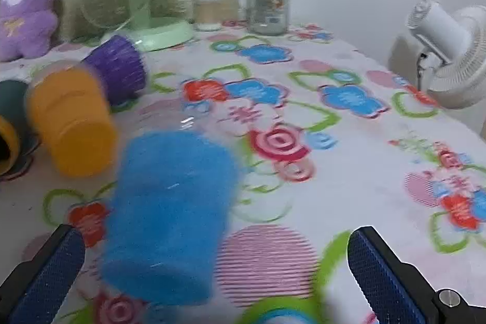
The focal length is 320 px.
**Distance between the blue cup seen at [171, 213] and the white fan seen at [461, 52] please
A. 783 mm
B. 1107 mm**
A

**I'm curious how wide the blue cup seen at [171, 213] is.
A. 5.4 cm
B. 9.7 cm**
A

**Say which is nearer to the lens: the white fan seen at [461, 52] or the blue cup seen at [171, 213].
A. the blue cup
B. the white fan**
A

